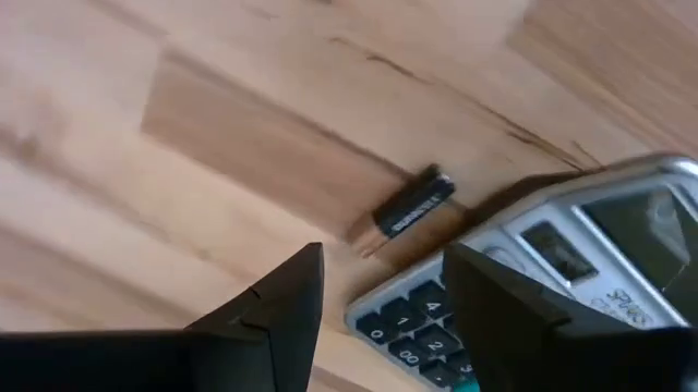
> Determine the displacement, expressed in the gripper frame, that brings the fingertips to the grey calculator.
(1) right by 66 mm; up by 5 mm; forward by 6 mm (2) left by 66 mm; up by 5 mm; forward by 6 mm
1
